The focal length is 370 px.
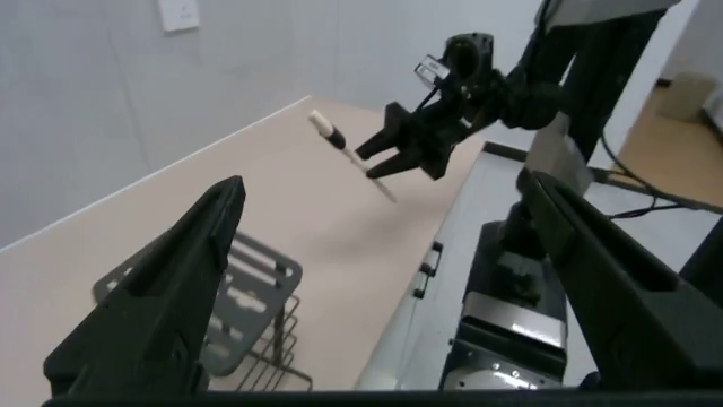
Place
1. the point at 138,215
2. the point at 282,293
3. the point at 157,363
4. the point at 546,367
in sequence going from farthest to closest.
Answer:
the point at 138,215 > the point at 546,367 > the point at 282,293 > the point at 157,363

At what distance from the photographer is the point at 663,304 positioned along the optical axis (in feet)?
0.250

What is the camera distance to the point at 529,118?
1.640 feet

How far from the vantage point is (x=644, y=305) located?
76 mm

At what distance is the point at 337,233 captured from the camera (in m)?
0.691

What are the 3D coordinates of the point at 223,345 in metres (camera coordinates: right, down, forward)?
(-0.097, 0.096, 0.263)

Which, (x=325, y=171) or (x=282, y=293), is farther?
(x=325, y=171)

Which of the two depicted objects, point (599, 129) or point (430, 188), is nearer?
point (599, 129)

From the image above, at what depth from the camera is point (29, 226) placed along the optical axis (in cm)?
60.2

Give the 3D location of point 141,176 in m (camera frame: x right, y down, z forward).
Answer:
(-0.459, -0.071, 0.775)

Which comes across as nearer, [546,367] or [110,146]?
[546,367]

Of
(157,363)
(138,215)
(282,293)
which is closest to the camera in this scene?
(157,363)

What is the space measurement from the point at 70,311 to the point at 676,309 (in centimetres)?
62.4

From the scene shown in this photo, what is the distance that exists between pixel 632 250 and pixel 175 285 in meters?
0.109

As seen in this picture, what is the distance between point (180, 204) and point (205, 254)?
0.685 metres

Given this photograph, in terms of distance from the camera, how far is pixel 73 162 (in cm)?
64.2

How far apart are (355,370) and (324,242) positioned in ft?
0.811

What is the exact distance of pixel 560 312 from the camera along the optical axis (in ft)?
1.763

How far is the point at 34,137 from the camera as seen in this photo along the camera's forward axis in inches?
22.73

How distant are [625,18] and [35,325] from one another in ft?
2.682

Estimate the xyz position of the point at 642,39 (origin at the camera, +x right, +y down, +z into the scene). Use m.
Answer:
(0.336, -0.204, 0.434)

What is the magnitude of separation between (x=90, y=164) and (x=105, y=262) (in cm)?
21.8

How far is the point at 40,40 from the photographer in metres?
0.549
